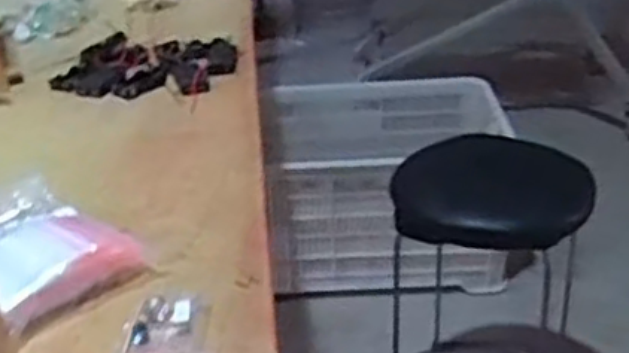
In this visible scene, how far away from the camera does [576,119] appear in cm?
266.8

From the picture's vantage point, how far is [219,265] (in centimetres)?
70.7

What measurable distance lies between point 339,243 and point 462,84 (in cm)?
50.2

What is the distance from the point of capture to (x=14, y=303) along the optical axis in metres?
0.65

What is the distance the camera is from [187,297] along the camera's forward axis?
66.1 centimetres

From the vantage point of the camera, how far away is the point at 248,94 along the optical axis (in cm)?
101.9

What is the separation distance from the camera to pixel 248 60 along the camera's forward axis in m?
1.09

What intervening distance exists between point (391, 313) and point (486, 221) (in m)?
0.68

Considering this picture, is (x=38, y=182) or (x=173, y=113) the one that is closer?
(x=38, y=182)

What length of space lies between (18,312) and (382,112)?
1609mm

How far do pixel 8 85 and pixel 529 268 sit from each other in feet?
4.10

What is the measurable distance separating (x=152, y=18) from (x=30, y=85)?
249mm

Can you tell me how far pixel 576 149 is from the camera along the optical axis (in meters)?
2.57

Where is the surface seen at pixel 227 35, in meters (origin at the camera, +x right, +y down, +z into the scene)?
(-0.108, -0.175, 1.160)

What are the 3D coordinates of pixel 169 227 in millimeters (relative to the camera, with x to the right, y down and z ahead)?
(-121, 42, 771)

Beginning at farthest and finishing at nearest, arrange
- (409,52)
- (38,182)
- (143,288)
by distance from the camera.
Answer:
(409,52) → (38,182) → (143,288)

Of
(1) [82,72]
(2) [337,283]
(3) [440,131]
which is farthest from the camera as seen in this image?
(3) [440,131]

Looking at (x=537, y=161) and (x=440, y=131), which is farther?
(x=440, y=131)

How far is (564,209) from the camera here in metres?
1.34

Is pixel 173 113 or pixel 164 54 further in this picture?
pixel 164 54

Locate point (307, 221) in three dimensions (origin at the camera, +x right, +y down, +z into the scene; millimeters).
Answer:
(-14, 92, 1910)

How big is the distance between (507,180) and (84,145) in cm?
70.5

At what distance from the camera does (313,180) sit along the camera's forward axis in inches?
74.09
